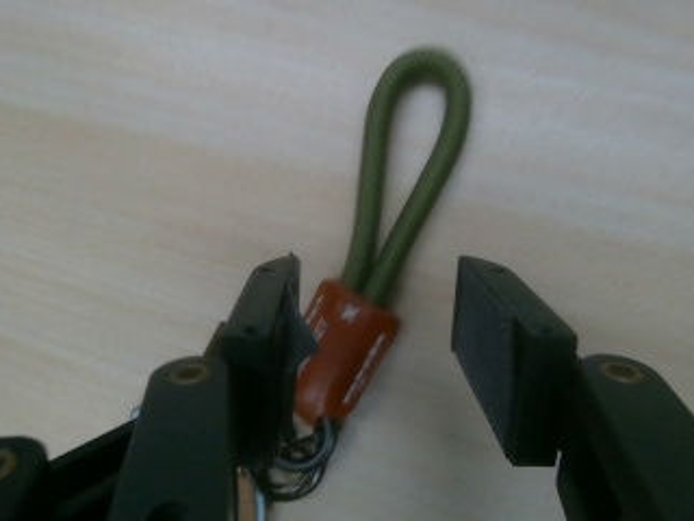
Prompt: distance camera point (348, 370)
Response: 12.7 centimeters

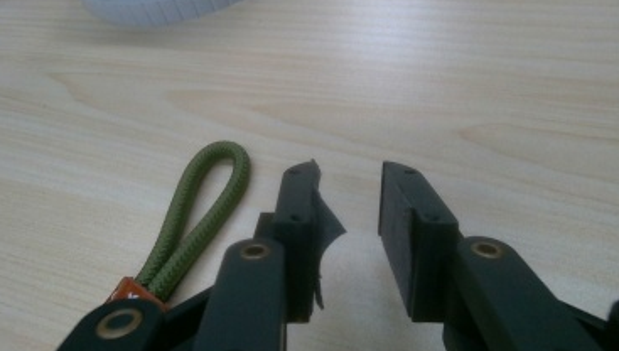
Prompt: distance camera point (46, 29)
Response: 24.8 centimeters

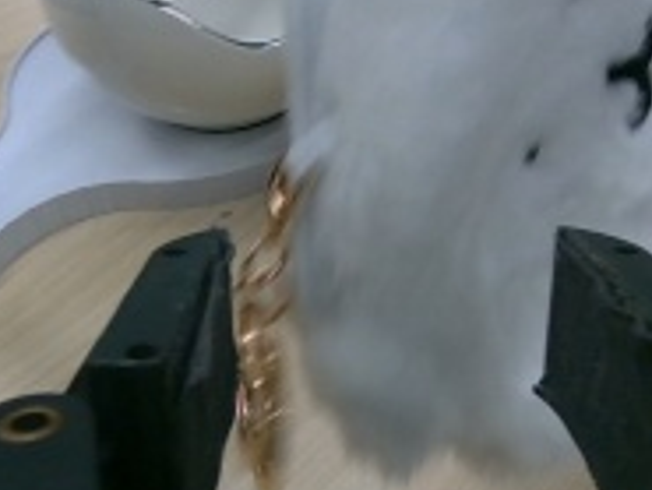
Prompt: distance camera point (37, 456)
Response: 6.3 centimeters

